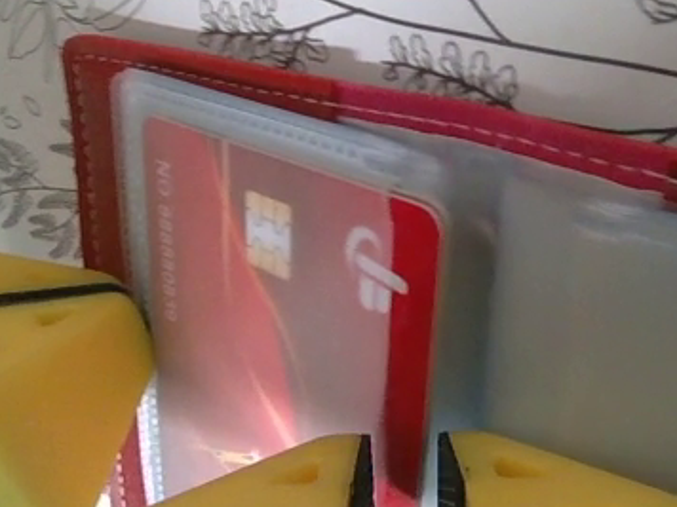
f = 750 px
1. Should the jaws be shifted right to match up with the card holder near (609, 240)?
1: No
2: Yes
2: Yes
2. As the gripper's camera sees it, which way, up or down, to aim at the card holder near (609, 240)?
1: down
2: up
2: up
3. distance camera the card holder near (609, 240)
1: 0.141 metres
2: 0.076 metres
2: 0.076 metres
